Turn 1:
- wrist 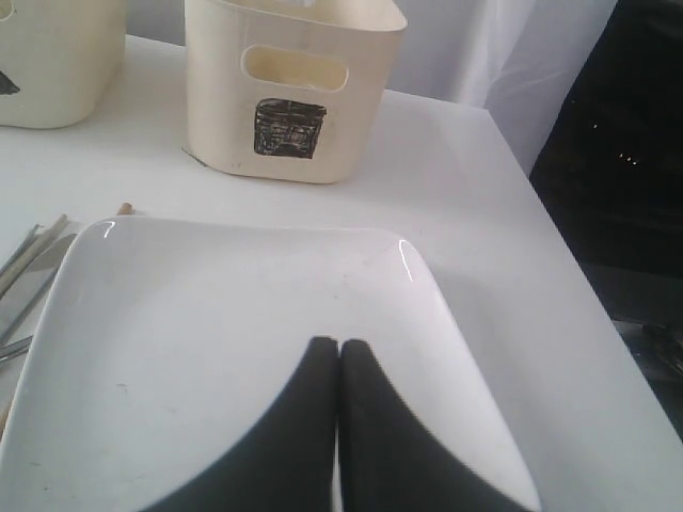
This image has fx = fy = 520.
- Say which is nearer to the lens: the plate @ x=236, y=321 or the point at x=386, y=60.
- the plate @ x=236, y=321
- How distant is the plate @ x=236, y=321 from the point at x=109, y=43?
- 34.3 cm
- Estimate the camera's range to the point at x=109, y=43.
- 52.2 cm
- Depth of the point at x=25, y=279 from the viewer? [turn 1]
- 33.3 cm
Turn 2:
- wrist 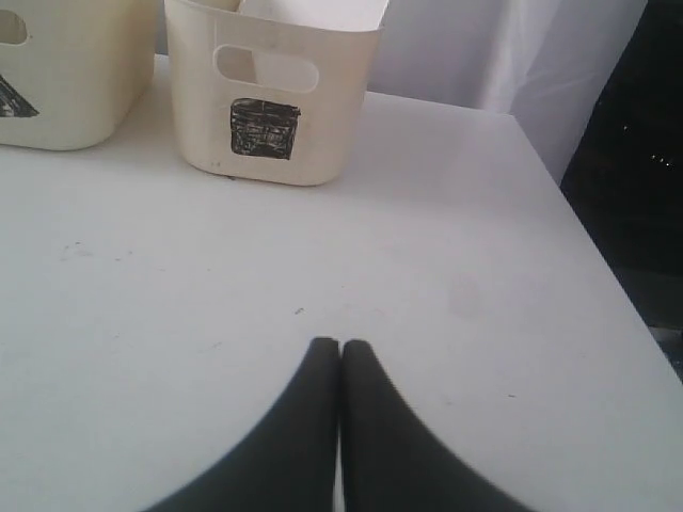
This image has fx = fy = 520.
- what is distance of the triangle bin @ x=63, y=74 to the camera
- 41.6 cm
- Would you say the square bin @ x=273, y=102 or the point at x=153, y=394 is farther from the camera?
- the square bin @ x=273, y=102
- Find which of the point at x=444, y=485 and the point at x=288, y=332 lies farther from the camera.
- the point at x=288, y=332
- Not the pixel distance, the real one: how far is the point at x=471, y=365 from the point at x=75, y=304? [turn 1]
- 23.8 cm
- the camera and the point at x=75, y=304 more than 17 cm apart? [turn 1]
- yes
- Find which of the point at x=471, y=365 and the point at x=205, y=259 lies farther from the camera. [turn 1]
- the point at x=205, y=259
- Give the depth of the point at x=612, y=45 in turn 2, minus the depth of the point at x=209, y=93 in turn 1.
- 35.7 cm
